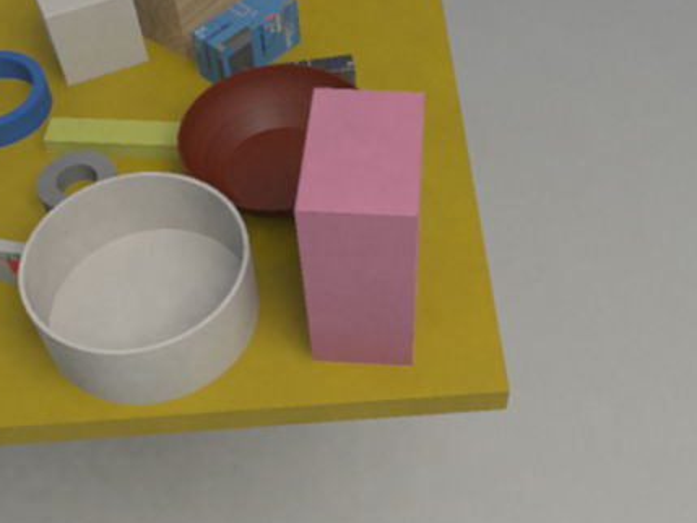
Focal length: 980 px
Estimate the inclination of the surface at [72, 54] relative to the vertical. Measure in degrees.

0°.

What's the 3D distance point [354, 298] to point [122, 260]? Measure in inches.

8.3 in.

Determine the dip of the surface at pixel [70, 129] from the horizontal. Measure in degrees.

0°.

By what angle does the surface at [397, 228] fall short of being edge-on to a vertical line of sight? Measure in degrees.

0°.

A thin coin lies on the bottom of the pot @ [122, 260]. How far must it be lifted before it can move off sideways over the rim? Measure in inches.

2.4 in.

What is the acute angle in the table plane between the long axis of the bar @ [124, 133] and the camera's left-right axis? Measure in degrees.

5°.

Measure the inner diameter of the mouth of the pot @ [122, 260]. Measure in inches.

5.7 in.

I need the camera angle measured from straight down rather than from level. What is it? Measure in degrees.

37°.

